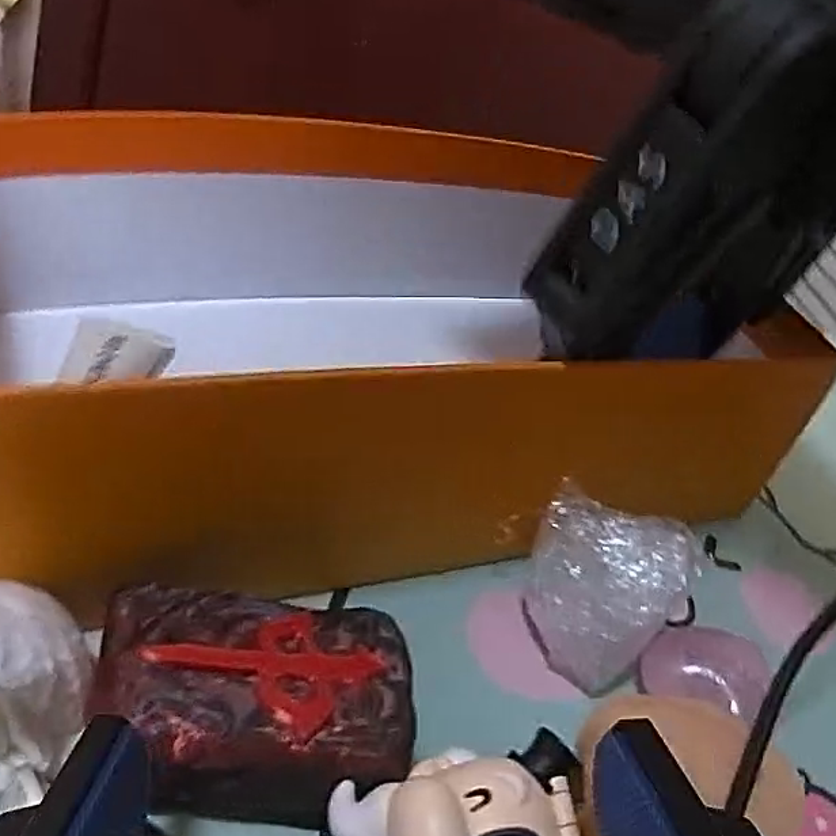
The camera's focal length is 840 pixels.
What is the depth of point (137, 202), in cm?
22.9
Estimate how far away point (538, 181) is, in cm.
27.3
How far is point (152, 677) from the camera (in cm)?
13.8
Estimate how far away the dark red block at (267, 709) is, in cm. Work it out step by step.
Actual size ≈ 5.7 cm
Edge pixels: (92, 689), (417, 726)
Size in pixels = sqrt((417 - 92)^2 + (726 - 689)^2) = 327 px
Depth = focal length * actual size / size in pixels = 840 * 5.7 / 327 = 14.6 cm
